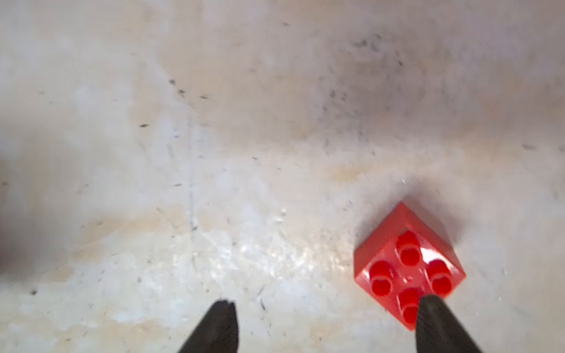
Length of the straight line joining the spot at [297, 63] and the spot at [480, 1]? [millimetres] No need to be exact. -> 78
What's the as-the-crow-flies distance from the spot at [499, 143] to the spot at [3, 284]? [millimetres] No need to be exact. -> 243
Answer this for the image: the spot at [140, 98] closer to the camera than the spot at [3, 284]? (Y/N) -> Y
